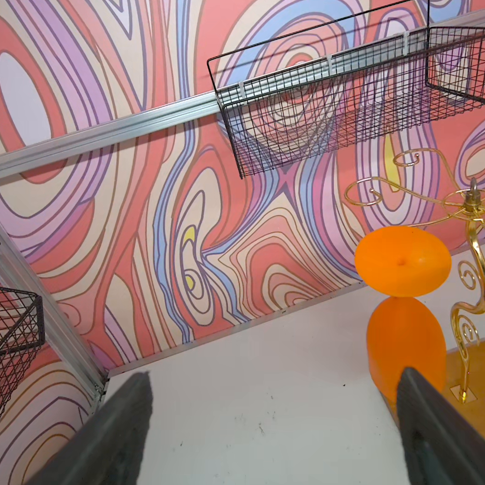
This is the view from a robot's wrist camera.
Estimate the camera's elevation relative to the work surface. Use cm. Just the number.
51.3
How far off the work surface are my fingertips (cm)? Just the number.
42.6
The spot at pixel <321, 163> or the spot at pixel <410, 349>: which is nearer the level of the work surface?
spot at pixel <410, 349>
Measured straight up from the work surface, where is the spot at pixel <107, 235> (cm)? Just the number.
28.5
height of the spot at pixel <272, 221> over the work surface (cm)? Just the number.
20.0
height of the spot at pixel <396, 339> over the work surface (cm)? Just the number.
23.8
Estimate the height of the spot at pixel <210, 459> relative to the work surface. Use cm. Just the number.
0.0
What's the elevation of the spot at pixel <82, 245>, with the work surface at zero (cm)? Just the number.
28.2
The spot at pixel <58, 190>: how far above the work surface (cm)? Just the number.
38.8
